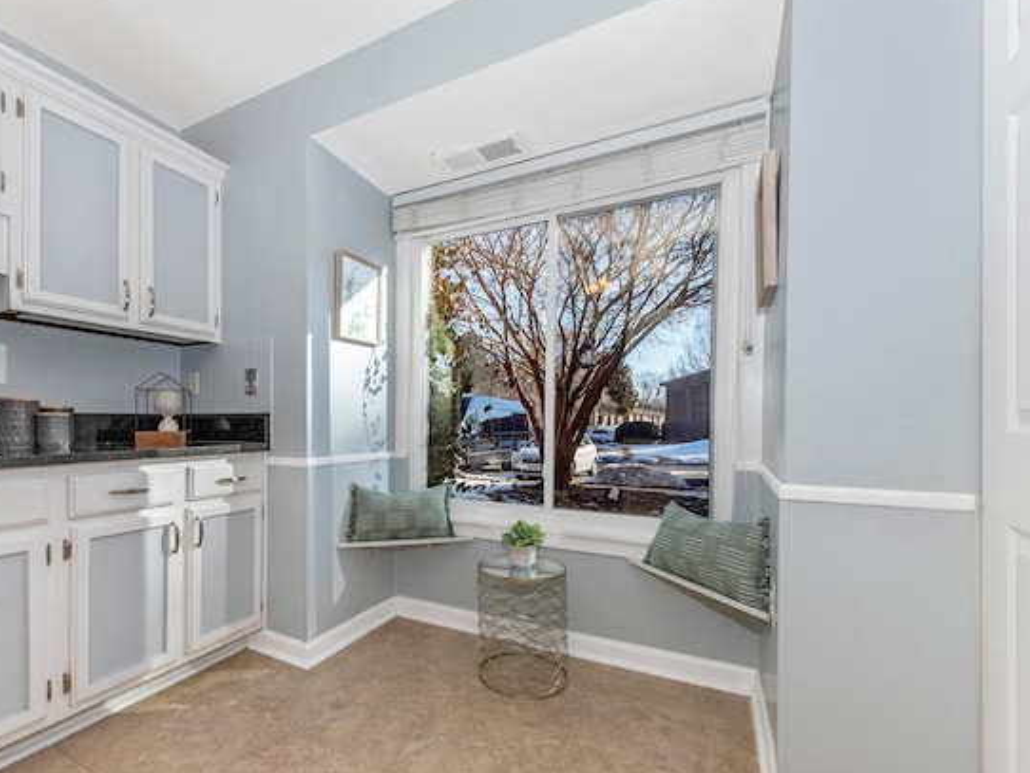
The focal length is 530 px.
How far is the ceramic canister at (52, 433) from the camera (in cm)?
199.2
